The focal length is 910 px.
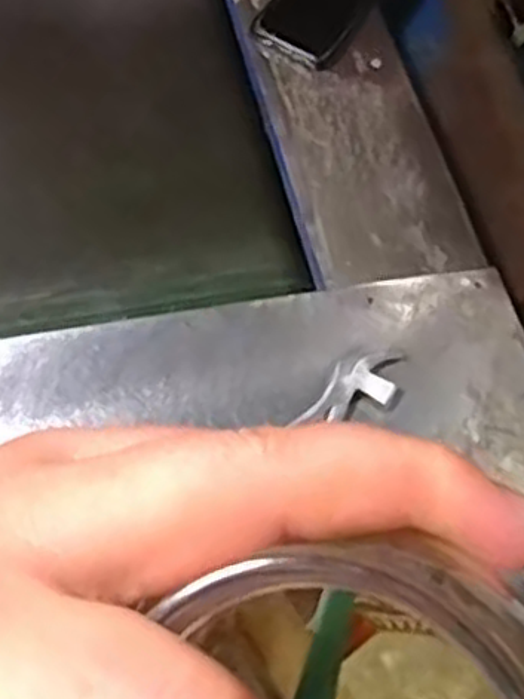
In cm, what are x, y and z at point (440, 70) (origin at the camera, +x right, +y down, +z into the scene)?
(16.4, -25.8, 83.0)

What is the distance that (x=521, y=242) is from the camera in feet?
2.56

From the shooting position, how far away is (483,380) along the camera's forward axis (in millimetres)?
649

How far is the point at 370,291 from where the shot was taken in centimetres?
66.5

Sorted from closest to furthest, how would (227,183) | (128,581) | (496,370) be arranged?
(128,581)
(496,370)
(227,183)

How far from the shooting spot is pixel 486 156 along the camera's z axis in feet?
2.64

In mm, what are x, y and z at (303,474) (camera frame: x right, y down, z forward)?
(6, 19, 142)

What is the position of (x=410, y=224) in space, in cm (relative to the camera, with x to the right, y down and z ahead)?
(11.3, -9.7, 70.1)

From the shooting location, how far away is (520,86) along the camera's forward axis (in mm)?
877

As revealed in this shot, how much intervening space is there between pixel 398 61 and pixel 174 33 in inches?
7.96

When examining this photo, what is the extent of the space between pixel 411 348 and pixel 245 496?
20.57 inches

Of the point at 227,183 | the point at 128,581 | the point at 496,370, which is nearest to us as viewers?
the point at 128,581

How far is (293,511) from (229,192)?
24.11 inches

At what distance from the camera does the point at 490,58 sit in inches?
34.74

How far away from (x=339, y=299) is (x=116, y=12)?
335 mm

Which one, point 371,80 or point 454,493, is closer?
point 454,493

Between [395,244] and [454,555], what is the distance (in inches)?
21.97

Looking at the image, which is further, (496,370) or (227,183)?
(227,183)

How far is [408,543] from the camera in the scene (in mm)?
149

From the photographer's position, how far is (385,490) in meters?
0.14

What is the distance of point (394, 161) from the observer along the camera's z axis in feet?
2.40

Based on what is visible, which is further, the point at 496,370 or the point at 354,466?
the point at 496,370
